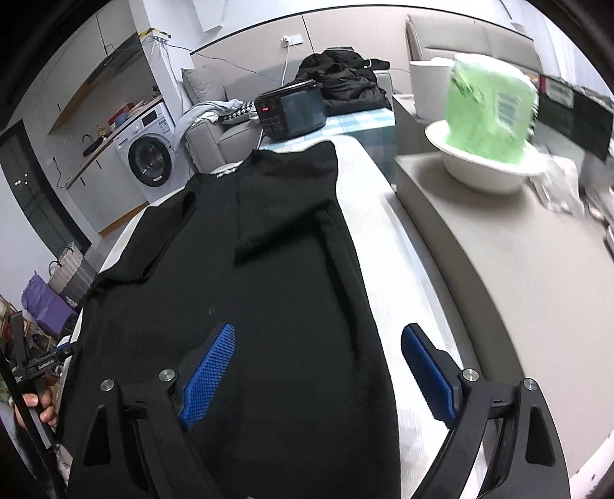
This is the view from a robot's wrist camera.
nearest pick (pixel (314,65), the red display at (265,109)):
red display at (265,109)
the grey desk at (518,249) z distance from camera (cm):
13.5
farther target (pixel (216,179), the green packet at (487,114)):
pixel (216,179)
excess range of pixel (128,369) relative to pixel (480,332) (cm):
6.5
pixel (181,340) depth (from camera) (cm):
21.5
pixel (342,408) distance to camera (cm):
14.5
